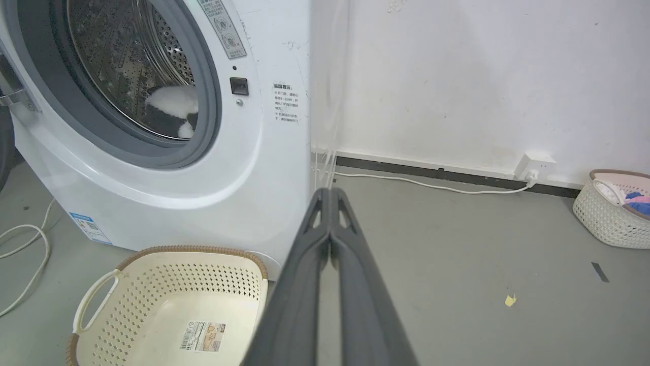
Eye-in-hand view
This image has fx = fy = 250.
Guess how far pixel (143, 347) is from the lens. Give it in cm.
48.1 centimetres
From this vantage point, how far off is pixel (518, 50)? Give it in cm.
66.1 centimetres
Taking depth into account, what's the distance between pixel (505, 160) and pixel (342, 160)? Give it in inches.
22.6 inches
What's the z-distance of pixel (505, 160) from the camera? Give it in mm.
855 millimetres
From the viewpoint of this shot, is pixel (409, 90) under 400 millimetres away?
Nope
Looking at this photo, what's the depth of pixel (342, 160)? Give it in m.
0.963 metres
